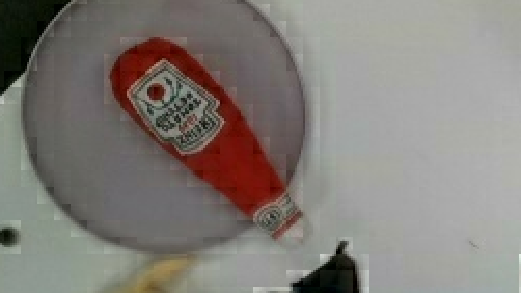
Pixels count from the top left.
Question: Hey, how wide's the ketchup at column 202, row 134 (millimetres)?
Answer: 56 millimetres

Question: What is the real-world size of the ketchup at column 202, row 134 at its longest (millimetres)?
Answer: 198 millimetres

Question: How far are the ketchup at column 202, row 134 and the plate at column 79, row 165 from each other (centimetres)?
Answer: 12.3 centimetres

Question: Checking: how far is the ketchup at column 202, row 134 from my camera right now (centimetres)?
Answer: 49.5 centimetres

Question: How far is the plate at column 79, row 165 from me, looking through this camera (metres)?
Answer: 0.541 metres

